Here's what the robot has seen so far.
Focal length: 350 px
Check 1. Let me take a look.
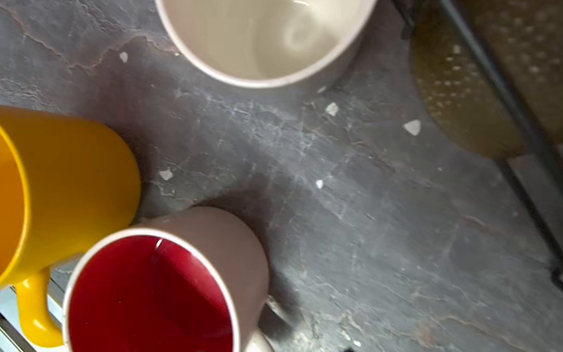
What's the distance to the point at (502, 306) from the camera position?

20.9 cm

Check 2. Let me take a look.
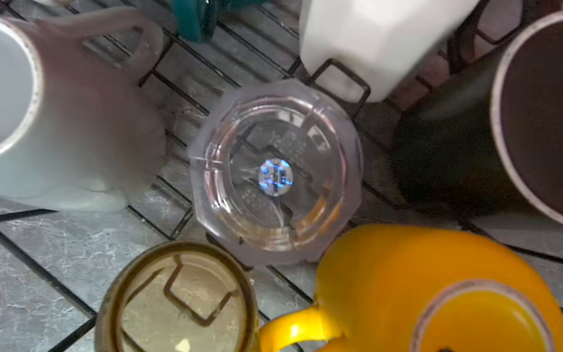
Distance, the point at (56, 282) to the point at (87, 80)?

15.9 cm

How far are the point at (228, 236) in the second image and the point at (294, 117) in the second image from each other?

4.8 cm

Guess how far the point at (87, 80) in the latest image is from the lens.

14.1 cm

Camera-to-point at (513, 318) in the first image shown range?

20.9 cm

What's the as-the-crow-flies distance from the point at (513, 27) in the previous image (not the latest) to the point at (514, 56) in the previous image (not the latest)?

0.7 cm

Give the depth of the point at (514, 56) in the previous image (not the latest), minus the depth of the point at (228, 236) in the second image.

-3.0 cm

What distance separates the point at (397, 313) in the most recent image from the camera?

12.3 cm

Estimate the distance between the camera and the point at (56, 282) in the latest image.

23.5 cm

